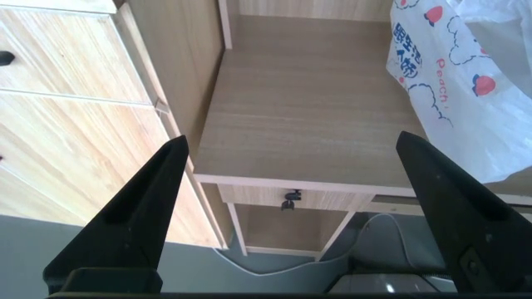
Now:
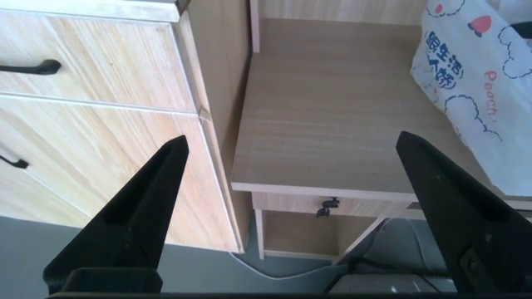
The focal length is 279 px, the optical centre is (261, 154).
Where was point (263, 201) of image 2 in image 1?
[231, 194]
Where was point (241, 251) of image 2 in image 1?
[224, 247]
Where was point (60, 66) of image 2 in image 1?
[13, 57]
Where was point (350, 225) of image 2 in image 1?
[329, 221]
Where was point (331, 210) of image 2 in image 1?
[295, 203]
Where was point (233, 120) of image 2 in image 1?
[202, 114]
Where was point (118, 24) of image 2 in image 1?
[61, 15]
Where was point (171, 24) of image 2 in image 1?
[111, 16]
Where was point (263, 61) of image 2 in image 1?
[236, 57]
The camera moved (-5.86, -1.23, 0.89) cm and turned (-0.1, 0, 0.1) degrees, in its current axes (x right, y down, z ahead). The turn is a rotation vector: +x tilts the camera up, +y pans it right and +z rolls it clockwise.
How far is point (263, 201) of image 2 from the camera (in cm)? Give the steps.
Match in image 1: (231, 194)
Lens distortion: small
Corrected for the turn = (231, 194) rotated by (0.1, 0, -0.1) degrees = (231, 194)
Disparity in x = 231 − 263 = -32 px
Pixels from centre = 231 − 261 = -30 px
Depth = (focal length × move right − pixels from centre × move ahead) / disparity = (279 × (-5.86) − (-30) × 0.89) / (-32) = (-1634.94 − (-26.7)) / (-32) = -1608.24 / (-32) = 50.3 cm
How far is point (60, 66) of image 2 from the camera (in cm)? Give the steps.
Match in image 1: (13, 57)
Lens distortion: small
Corrected for the turn = (13, 57) rotated by (0.1, 0, -0.1) degrees = (13, 57)
Disparity in x = 13 − 60 = -47 px
Pixels from centre = 13 − 261 = -248 px
Depth = (focal length × move right − pixels from centre × move ahead) / disparity = (279 × (-5.86) − (-248) × 0.89) / (-47) = (-1634.94 − (-220.72)) / (-47) = -1414.22 / (-47) = 30.1 cm
